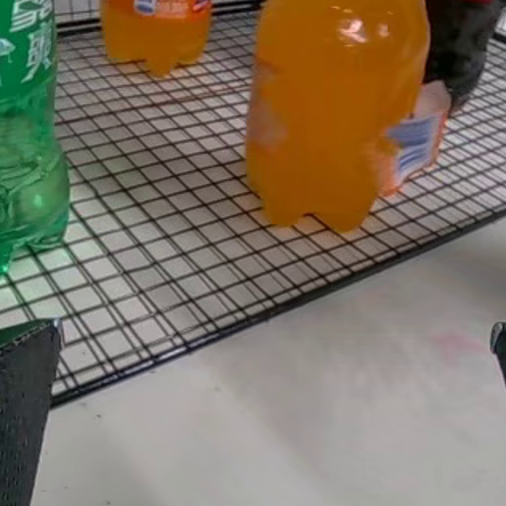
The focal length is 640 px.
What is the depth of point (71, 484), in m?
0.167
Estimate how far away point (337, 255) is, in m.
0.251
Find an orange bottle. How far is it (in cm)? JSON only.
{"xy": [343, 40], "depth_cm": 20.6}
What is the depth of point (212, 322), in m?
0.218
